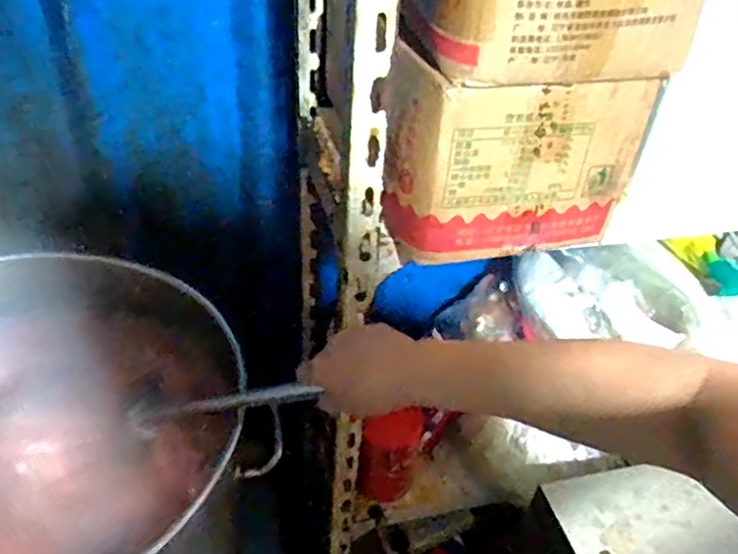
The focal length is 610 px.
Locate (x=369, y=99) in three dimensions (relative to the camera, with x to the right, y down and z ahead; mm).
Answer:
(1, -146, 504)

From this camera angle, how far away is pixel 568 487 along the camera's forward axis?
0.796 meters

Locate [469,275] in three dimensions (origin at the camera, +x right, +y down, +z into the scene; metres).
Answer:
(0.184, -0.003, 1.114)

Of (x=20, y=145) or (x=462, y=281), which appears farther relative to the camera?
(x=462, y=281)

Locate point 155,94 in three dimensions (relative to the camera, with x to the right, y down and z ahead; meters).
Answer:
(-0.289, -0.248, 0.838)

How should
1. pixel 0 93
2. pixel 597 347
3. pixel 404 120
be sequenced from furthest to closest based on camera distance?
pixel 0 93, pixel 404 120, pixel 597 347

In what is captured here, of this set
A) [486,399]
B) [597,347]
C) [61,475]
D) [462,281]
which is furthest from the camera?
[462,281]

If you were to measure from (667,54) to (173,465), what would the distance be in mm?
628

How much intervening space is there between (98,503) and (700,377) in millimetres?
584

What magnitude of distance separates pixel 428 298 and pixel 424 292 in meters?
0.014

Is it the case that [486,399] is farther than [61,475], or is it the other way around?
[61,475]

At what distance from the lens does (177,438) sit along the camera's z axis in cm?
69.2

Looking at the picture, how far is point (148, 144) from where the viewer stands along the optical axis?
867 mm

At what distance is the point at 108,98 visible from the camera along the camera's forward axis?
0.824 metres

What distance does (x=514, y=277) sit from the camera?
40.12 inches

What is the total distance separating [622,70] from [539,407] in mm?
284

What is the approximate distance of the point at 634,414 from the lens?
39.8 centimetres

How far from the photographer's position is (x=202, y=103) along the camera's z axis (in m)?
0.854

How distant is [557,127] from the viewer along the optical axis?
0.518m

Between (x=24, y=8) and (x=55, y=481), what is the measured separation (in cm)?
55.6

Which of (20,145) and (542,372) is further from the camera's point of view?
(20,145)

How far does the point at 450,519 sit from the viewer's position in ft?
3.808

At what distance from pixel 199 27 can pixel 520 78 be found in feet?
1.629
